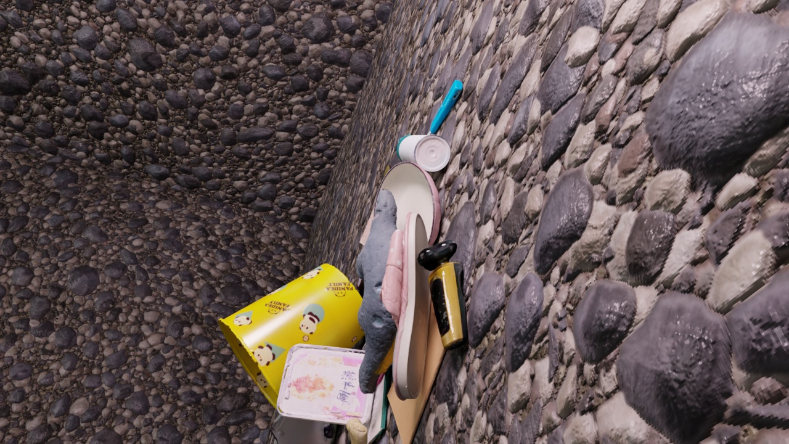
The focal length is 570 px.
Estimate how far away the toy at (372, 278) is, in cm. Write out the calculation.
Edge pixels: (376, 198), (375, 389)
Real span across the view ≈ 32.0 cm
Apparent span = √((376 - 375)² + (389 - 198)²) = 191 px
Depth = focal length · real span / apparent span = 570 · 32.0 / 191 = 95.5 cm
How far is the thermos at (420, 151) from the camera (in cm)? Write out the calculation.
Edge pixels: (396, 153), (450, 153)
Real span across the view ≈ 10.7 cm
Apparent span = 450 - 396 = 54 px
Depth = focal length · real span / apparent span = 570 · 10.7 / 54 = 112.9 cm
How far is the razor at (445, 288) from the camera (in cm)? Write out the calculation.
Edge pixels: (433, 245), (463, 344)
Real span across the view ≈ 13.9 cm
Apparent span = √((463 - 433)² + (344 - 245)²) = 103 px
Depth = focal length · real span / apparent span = 570 · 13.9 / 103 = 76.9 cm
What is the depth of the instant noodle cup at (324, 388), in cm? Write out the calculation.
Edge pixels: (277, 395), (373, 395)
Real span across the view ≈ 17.8 cm
Apparent span = 373 - 277 = 96 px
Depth = focal length · real span / apparent span = 570 · 17.8 / 96 = 105.7 cm
